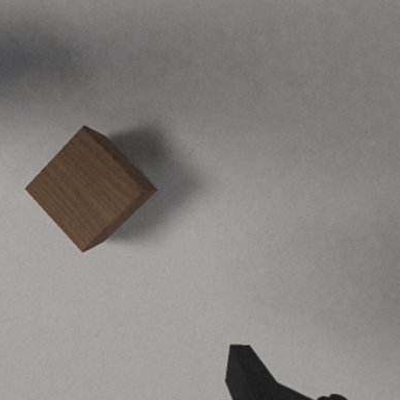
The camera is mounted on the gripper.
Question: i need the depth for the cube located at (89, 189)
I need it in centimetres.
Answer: 23.9 cm

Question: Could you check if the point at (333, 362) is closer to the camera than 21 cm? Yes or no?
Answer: no

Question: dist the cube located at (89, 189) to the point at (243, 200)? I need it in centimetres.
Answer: 10.9 cm

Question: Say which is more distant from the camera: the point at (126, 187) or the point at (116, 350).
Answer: the point at (116, 350)

